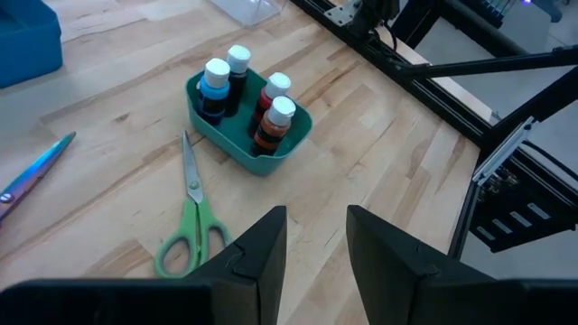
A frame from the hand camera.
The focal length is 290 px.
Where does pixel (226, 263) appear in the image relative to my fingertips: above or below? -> below
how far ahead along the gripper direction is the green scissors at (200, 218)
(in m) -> 0.19 m
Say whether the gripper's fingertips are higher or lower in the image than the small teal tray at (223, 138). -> lower
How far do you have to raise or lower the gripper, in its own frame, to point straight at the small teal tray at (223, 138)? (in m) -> 0.04 m down
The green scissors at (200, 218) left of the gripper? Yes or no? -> yes
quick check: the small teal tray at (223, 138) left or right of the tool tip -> left
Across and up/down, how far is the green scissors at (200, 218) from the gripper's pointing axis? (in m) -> 0.11 m left and 0.11 m down
